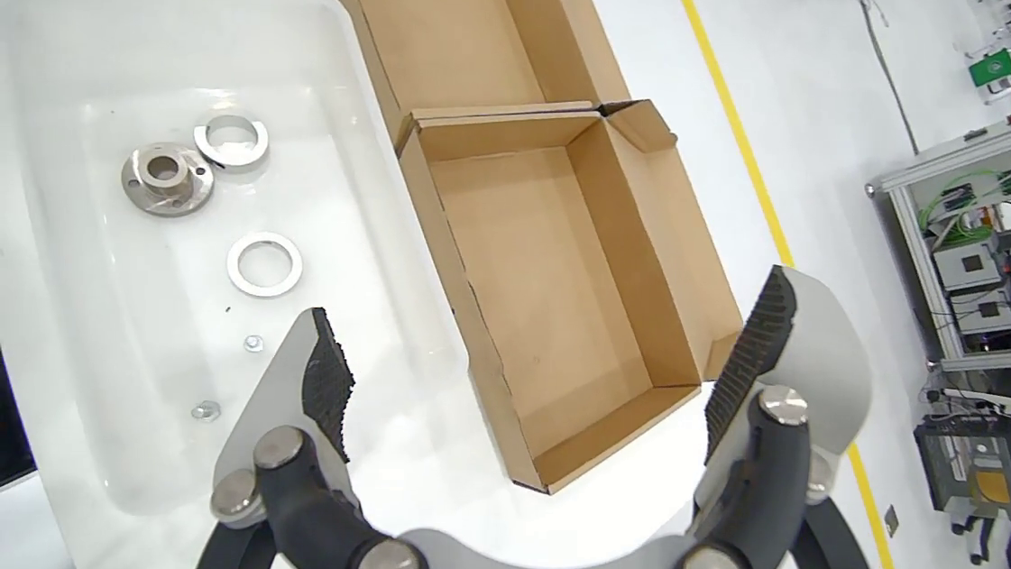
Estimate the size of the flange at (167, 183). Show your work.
True span ≈ 5.3 cm
Edge pixels: (167, 143), (167, 217)
Span in pixels = 217 − 143 = 74 px
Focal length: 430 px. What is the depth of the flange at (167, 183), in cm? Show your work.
Depth = focal length × true span ÷ span in pixels = 430 × 5.3 ÷ 74 = 30.8 cm
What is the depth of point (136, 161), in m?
0.291
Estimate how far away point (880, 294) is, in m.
2.412
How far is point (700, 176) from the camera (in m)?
1.800
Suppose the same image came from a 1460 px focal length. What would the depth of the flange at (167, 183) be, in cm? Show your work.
Depth = focal length × true span ÷ span in pixels = 1460 × 5.3 ÷ 74 = 104.6 cm
